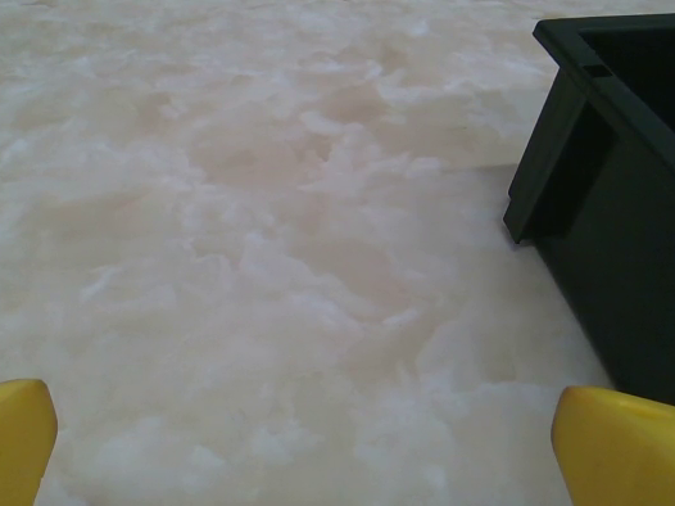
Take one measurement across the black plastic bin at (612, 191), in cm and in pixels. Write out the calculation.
Real span ≈ 12.2 cm
Edges: (610, 18), (610, 374)
Span in pixels = 374 - 18 = 356 px
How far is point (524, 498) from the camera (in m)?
0.15
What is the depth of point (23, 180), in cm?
24.0
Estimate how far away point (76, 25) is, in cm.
34.7
